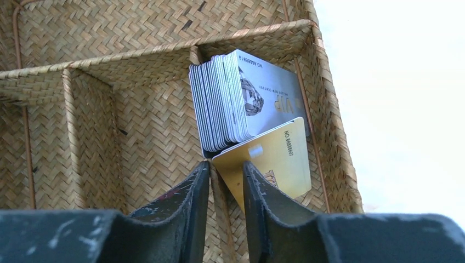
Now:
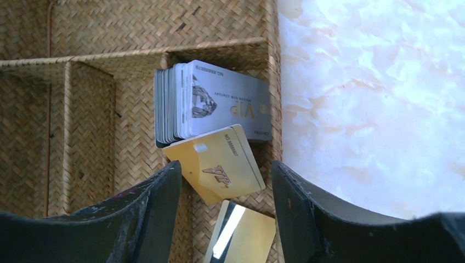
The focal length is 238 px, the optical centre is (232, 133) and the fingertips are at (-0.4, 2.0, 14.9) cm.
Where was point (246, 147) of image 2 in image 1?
[303, 143]
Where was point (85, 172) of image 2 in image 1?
[99, 206]
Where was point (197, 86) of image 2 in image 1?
[244, 79]
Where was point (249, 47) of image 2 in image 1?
[288, 34]
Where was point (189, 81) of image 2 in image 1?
[235, 74]
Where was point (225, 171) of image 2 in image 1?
[276, 176]
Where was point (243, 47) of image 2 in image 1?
[282, 34]
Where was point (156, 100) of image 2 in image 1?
[196, 101]
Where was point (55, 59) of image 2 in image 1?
[47, 68]
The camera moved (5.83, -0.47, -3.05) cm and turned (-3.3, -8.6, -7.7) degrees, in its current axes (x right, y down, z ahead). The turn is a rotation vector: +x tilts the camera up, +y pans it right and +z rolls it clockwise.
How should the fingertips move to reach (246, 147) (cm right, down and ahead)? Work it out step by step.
Same point in image 1: (303, 143)
Lens distortion: small
Corrected for the turn = (303, 143) rotated by (3.3, 8.6, 7.7) degrees = (343, 142)
Shift in x = 343 - 246 = 97 px
Pixels from centre = 343 - 232 = 111 px
Depth = (focal length · move right - pixels from centre · move ahead) / shift = (238 · 5.83 - 111 · (-3.05)) / 97 = (1387.54 - (-338.55)) / 97 = 1726.09 / 97 = 17.8 cm
Right of the camera = (x - centre x) · depth / focal length = (246 - 232) · 17.8 / 238 = 1.0 cm
Down from the camera = (y - centre y) · depth / focal length = (147 - 133) · 17.8 / 238 = 1.0 cm
Offset = (right, down, depth) - fingertips = (1.0, 1.0, 17.8) - (-0.4, 2.0, 14.9) = (1.4, -1.0, 2.9) cm
Between the fingers? no
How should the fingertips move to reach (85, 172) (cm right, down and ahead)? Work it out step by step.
Same point in image 1: (99, 206)
Lens distortion: small
Corrected for the turn = (99, 206) rotated by (3.3, 8.6, 7.7) degrees = (137, 172)
Shift in x = 137 - 85 = 52 px
Pixels from centre = 137 - 232 = -95 px
Depth = (focal length · move right - pixels from centre · move ahead) / shift = (238 · 5.83 - (-95) · (-3.05)) / 52 = (1387.54 - 289.75) / 52 = 1097.79 / 52 = 21.1 cm
Right of the camera ≈ -13.2 cm
Down from the camera ≈ 3.5 cm
Offset = (right, down, depth) - fingertips = (-13.2, 3.5, 21.1) - (-0.4, 2.0, 14.9) = (-12.8, 1.5, 6.2) cm
Between the fingers? no
